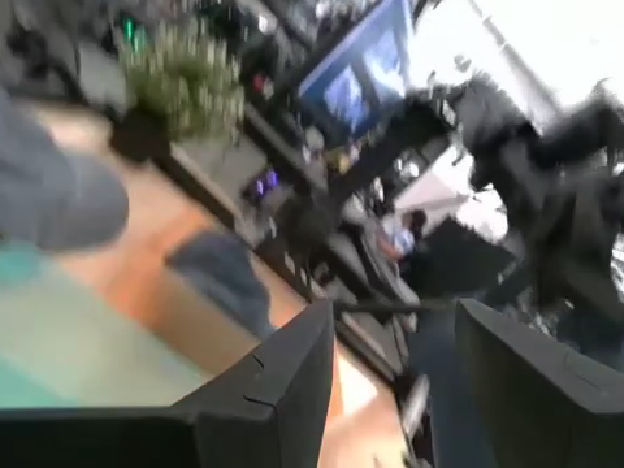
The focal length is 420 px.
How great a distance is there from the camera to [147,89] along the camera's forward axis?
0.59 m

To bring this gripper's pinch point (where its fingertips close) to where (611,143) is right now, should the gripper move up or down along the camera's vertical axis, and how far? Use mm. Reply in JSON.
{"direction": "up", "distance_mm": 105}

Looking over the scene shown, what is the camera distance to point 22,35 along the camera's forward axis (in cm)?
230.7

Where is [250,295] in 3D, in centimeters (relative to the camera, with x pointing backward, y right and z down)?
(-47.4, -6.7, 6.8)

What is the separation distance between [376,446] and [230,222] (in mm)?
453

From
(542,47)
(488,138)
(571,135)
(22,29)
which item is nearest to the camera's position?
(571,135)

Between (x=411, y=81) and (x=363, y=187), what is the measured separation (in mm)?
1115

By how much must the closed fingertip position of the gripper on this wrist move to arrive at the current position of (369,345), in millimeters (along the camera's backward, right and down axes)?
(-761, 102, 212)

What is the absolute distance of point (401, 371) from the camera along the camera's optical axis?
2.784ft

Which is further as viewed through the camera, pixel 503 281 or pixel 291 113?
pixel 291 113

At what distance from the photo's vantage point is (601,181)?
0.31 m

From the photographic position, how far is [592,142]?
1.216 feet

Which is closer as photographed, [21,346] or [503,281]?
[21,346]

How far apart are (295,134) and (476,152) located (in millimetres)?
848

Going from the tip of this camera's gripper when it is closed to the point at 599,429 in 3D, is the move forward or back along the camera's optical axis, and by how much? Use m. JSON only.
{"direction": "back", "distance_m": 0.059}

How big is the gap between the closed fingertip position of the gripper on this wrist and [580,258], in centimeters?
29.5

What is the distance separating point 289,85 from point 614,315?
1044 millimetres

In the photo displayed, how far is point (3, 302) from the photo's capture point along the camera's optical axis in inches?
12.17

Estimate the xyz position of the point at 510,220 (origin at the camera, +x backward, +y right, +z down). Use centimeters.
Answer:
(-39.2, 19.2, -1.3)

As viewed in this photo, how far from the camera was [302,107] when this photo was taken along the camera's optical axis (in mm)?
1248

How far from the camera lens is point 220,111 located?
62.9 centimetres

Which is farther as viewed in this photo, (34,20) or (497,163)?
(34,20)

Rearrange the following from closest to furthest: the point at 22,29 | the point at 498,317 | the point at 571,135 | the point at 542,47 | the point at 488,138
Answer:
1. the point at 498,317
2. the point at 571,135
3. the point at 488,138
4. the point at 22,29
5. the point at 542,47

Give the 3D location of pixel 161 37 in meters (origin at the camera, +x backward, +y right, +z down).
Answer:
(-0.597, -0.204, -0.270)

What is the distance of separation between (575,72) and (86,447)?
4.30 m

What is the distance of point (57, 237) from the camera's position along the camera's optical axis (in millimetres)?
386

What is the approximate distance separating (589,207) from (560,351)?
0.31 m
